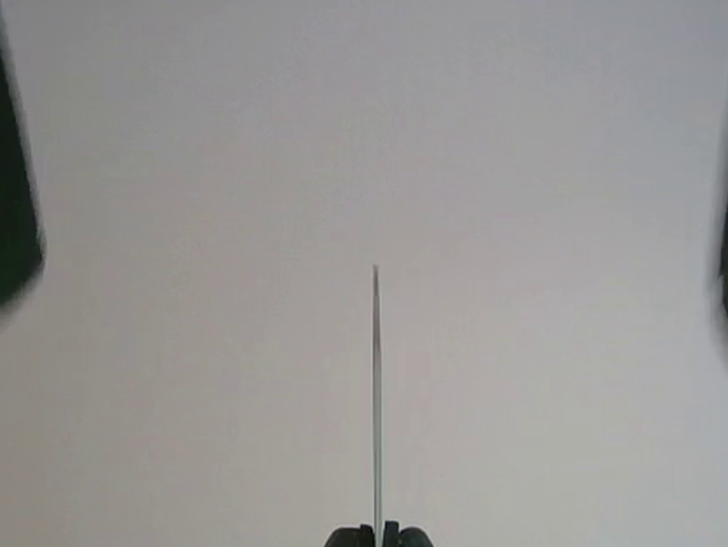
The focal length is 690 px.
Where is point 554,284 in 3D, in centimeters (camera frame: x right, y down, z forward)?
(16.2, 1.0, 58.0)

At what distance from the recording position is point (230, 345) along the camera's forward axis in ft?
1.877

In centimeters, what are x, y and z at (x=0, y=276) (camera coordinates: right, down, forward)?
(-4.8, 0.0, 9.0)

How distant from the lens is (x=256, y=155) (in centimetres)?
61.2

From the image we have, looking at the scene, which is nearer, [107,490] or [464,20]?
[107,490]

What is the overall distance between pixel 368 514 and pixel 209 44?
1.433 feet

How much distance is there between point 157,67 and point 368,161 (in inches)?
8.23

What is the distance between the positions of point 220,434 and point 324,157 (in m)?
0.254

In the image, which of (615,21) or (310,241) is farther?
(615,21)

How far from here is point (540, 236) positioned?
23.30 inches

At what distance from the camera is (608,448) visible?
0.544 meters

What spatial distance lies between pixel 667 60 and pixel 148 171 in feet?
1.569

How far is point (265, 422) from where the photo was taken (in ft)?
1.832

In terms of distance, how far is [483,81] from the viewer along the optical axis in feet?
2.063

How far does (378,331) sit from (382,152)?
161 millimetres

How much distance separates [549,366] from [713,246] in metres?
0.182

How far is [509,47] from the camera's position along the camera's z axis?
0.637 meters

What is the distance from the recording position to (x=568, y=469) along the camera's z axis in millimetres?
539

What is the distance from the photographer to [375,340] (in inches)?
22.38

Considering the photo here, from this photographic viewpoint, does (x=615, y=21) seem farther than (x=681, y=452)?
Yes

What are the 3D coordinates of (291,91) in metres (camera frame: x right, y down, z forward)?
(-0.065, -0.163, 0.628)
